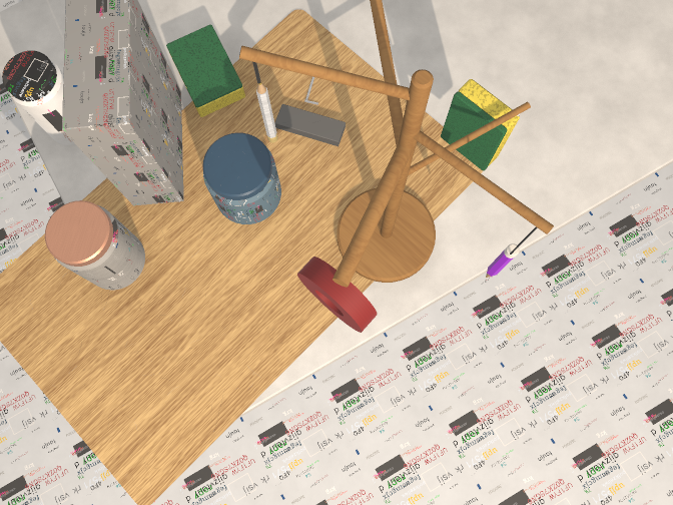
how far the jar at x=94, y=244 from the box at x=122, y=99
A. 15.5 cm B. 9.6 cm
A
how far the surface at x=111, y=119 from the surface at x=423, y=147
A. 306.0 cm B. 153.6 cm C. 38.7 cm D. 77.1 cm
C
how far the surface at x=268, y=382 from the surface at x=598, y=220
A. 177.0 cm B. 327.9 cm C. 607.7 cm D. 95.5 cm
D
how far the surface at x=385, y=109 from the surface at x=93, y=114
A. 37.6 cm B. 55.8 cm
A
